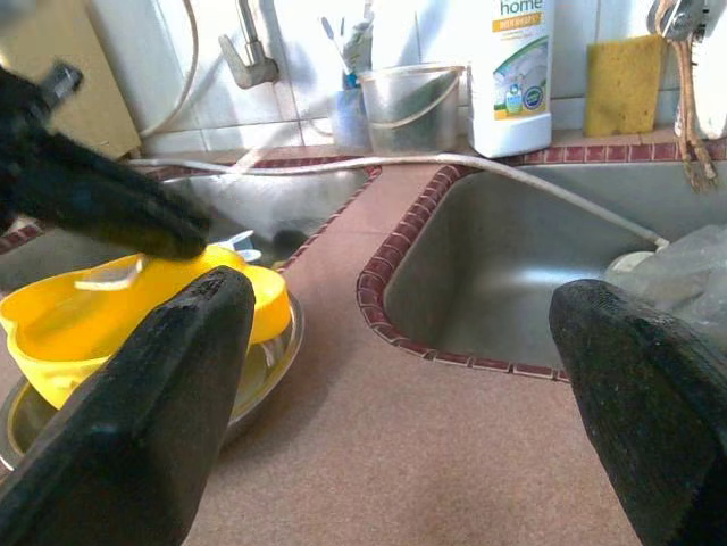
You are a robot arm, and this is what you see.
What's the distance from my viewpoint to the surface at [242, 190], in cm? 64.3
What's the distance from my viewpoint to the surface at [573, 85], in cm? 49.6
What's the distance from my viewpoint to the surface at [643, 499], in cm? 7.0
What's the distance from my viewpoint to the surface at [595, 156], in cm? 45.0
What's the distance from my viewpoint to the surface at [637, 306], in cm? 8.0
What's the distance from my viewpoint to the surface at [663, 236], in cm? 45.6
